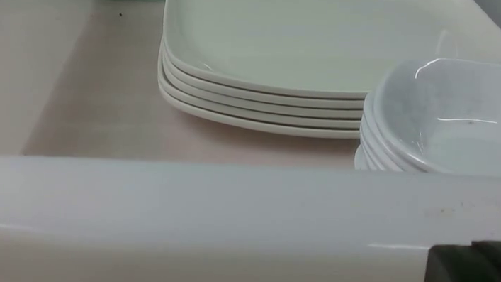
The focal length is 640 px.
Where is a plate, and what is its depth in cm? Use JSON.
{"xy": [286, 26], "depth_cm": 49.0}
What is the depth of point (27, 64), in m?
0.412
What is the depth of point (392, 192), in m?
0.144
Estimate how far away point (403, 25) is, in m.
0.499
